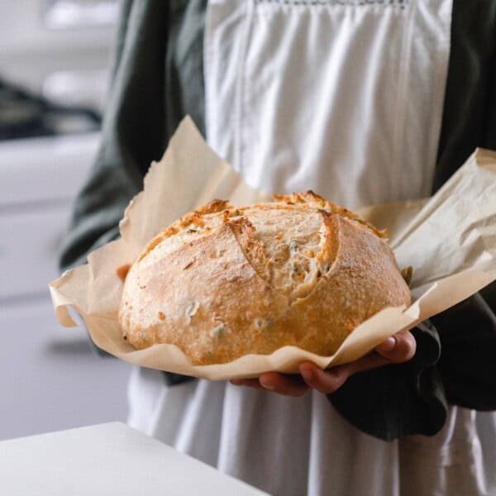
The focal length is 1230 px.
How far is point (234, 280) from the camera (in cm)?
94.2
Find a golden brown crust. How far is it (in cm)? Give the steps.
Location: (258, 281)
Edges: (121, 301), (394, 261)
Apparent span = sqrt((394 - 121)^2 + (301 - 261)^2) = 276 px
Actual span ≈ 21.5 cm
Depth = focal length * actual span / apparent span = 1230 * 21.5 / 276 = 95.8 cm
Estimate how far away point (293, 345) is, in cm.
93.1
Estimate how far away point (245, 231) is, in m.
0.98
